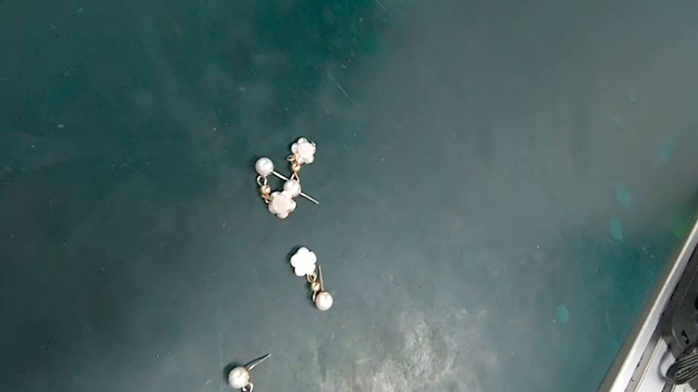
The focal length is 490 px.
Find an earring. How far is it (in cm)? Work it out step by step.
Location: (305, 261)
Edge pixels: (298, 249), (326, 310)
Size in the image = √((326 − 298)² + (310 − 249)²) = 67 px
Real size ≈ 3.0 cm
Depth = focal length × real size ÷ size in the image = 490 × 3.0 ÷ 67 = 21.9 cm
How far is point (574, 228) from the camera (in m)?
0.337
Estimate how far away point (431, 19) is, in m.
0.304
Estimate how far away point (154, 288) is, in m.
0.193
